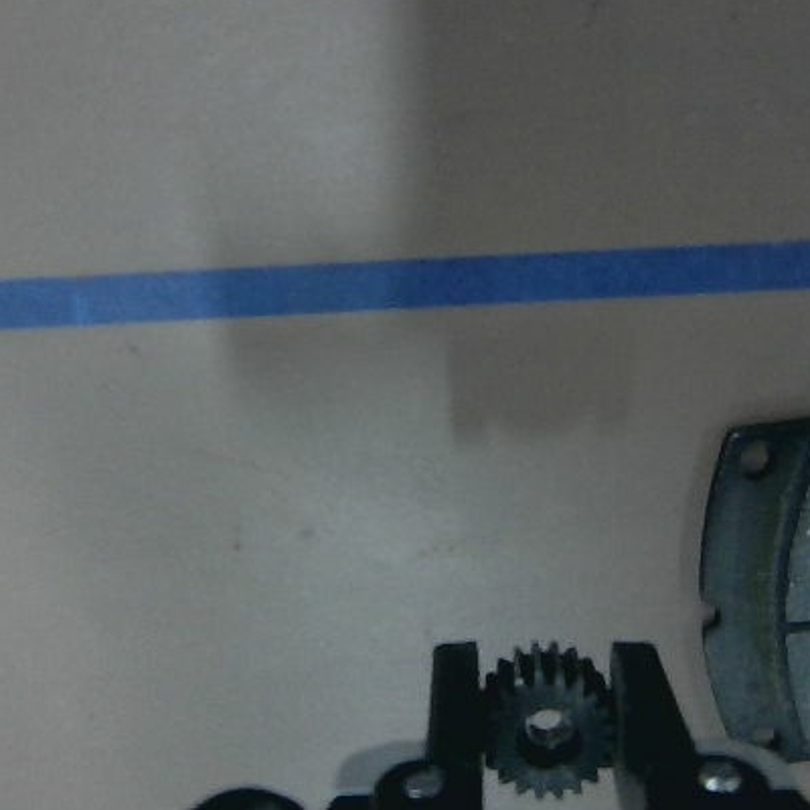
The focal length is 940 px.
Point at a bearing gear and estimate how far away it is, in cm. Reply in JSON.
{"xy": [549, 695], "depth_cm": 14.0}
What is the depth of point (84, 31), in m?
0.164
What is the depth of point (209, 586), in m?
0.205
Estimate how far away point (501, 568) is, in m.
0.206
